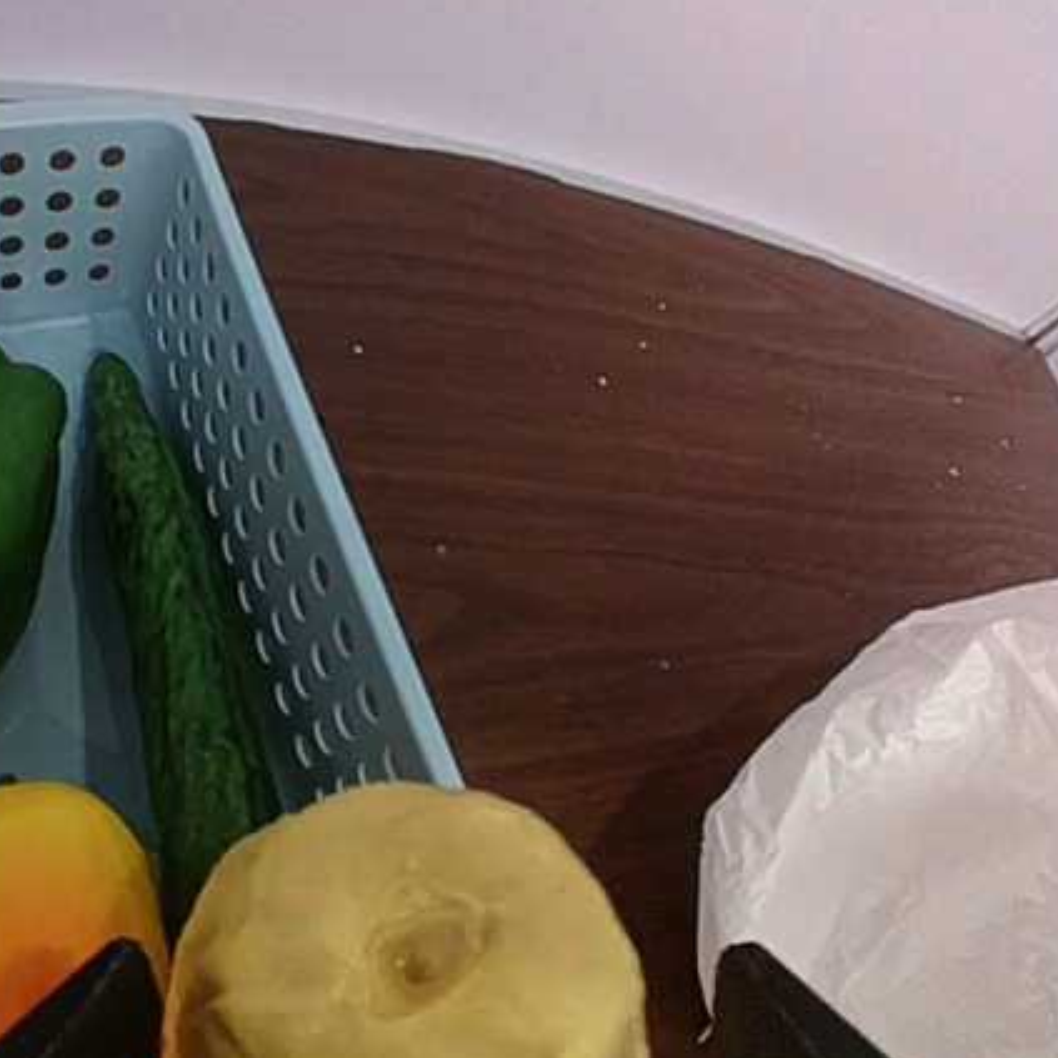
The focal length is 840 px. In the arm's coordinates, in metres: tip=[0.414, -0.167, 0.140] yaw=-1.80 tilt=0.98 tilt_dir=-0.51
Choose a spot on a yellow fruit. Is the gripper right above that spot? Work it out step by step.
Yellow fruit: pixel (406, 949)
Going straight down, the gripper lands at: (436, 993)
Gap right in the image: about -0.006 m
Gap up in the image: about 0.006 m
Image right, in the arm's axes = (cos(yaw), sin(yaw)) = (cos(-1.80), sin(-1.80)) = (-0.227, -0.974)
Image up, in the arm's axes = (-sin(yaw), cos(yaw)) = (0.974, -0.227)
Move = gap right * image right + gap up * image up = -0.006 * (-0.227, -0.974) + 0.006 * (0.974, -0.227) = (0.007, 0.004) m
Target = tip + move = (0.414, -0.167) + (0.007, 0.004) = (0.421, -0.163) m
Distance to move = sqrt(0.007^2 + 0.004^2) = 0.008 m
Lined up (within 0.02 m)? 0.008 < 0.02, so yes
